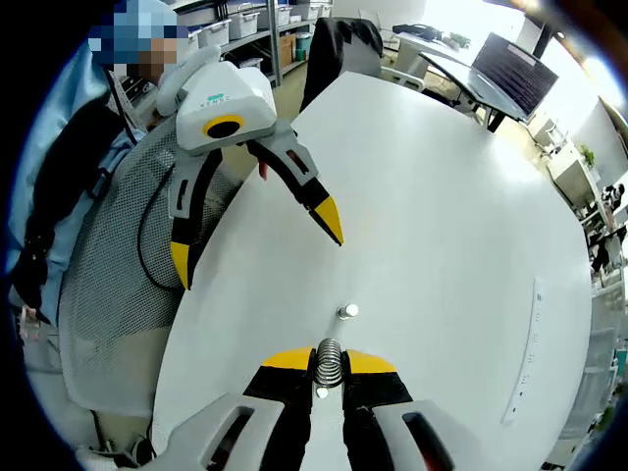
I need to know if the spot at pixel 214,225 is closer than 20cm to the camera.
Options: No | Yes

No

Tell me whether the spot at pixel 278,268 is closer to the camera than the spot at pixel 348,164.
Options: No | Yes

Yes

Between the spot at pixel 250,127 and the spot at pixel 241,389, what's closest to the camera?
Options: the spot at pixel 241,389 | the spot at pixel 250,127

the spot at pixel 250,127

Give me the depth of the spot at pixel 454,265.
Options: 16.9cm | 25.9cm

25.9cm

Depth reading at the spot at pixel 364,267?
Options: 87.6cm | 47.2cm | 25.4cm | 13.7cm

25.4cm

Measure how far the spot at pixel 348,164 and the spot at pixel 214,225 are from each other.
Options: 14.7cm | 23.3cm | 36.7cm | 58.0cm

23.3cm

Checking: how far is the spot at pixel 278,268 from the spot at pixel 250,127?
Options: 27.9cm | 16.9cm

16.9cm

